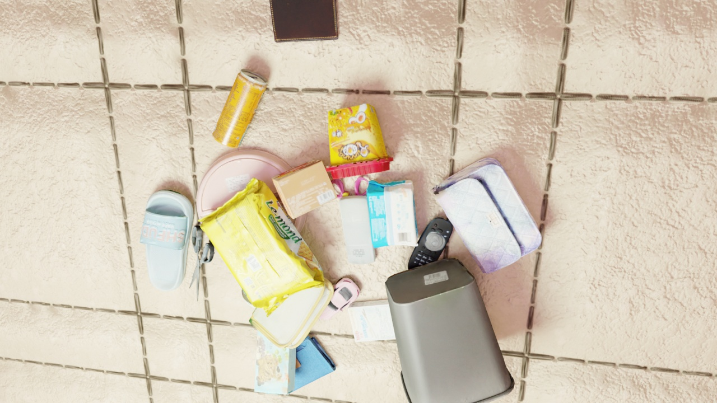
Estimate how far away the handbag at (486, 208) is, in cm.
95.4
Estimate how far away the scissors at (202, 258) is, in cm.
111.5
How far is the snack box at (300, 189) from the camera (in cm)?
97.6
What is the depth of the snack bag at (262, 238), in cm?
99.6
